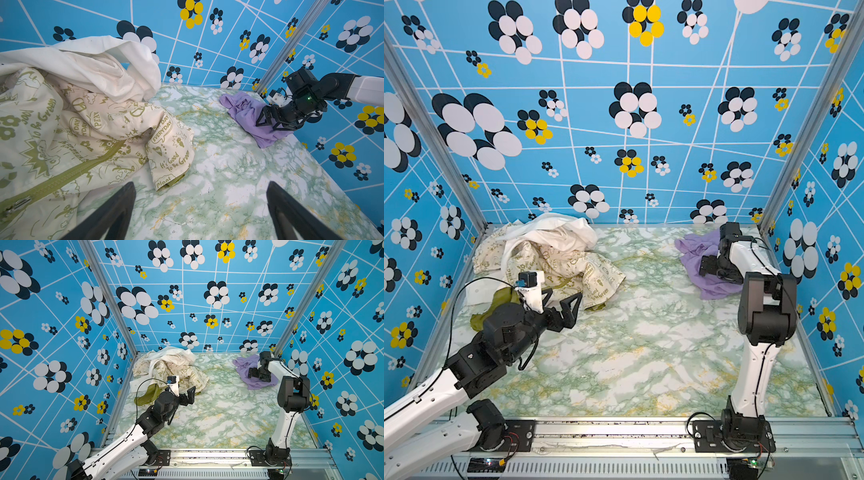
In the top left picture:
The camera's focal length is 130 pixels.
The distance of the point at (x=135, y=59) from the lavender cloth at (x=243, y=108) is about 483 mm.
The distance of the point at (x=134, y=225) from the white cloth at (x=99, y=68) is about 295 mm.
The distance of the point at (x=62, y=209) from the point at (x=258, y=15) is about 792 mm.
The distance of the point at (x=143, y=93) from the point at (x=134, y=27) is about 240 mm.
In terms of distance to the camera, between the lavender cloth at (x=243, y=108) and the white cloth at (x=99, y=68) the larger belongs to the lavender cloth.
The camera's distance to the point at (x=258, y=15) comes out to 572 mm.
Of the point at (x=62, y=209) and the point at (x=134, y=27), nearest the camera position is the point at (x=62, y=209).
